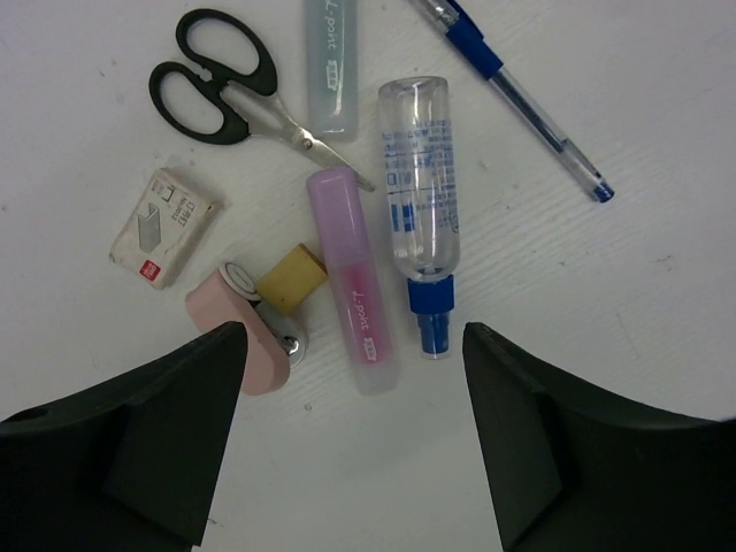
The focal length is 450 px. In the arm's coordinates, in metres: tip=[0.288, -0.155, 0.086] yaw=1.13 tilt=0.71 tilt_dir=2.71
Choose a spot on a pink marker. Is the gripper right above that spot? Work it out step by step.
Pink marker: at (354, 282)
Where the gripper would land: (360, 289)
Offset right in the picture ≈ -0.003 m
Offset up in the picture ≈ 0.004 m
Picture right, in the arm's axes = (cos(yaw), sin(yaw)) = (cos(1.13), sin(1.13)) = (0.427, 0.904)
Picture up, in the arm's axes = (-sin(yaw), cos(yaw)) = (-0.904, 0.427)
Move = offset right × picture right + offset up × picture up = -0.003 × (0.427, 0.904) + 0.004 × (-0.904, 0.427) = (-0.005, -0.001) m
Goal = tip + move = (0.288, -0.155) + (-0.005, -0.001) = (0.283, -0.156) m
Length of the move = √((-0.005)² + (-0.001)²) = 0.005 m
Lined up (within 0.02 m)? 0.005 < 0.02, so yes
